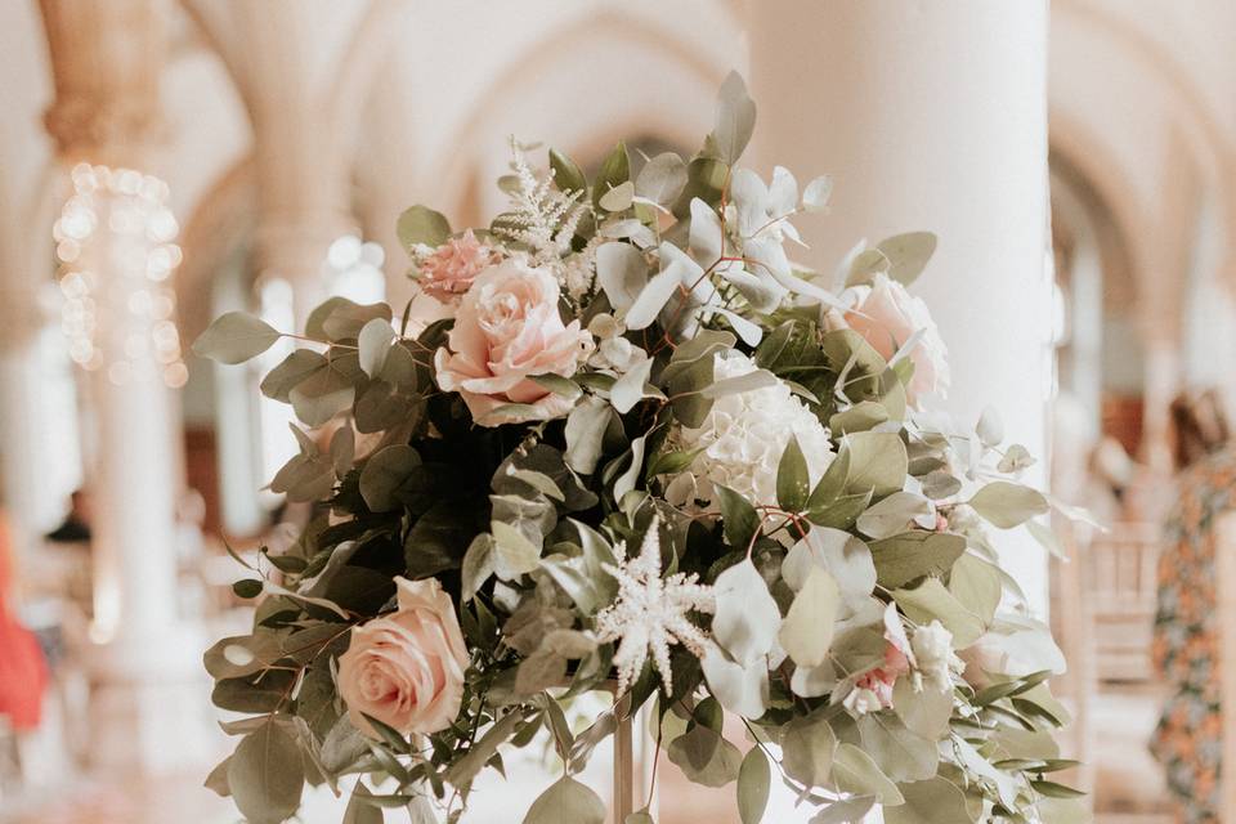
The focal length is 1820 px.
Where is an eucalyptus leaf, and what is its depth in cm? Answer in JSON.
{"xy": [744, 613], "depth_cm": 92.2}
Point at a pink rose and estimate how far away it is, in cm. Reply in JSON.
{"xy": [511, 346], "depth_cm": 96.1}
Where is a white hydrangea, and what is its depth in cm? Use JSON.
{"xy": [749, 439], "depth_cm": 99.8}
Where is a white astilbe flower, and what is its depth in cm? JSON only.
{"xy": [652, 613], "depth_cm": 91.9}
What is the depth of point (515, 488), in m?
0.97
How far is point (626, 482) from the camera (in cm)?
97.1
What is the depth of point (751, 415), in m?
1.00
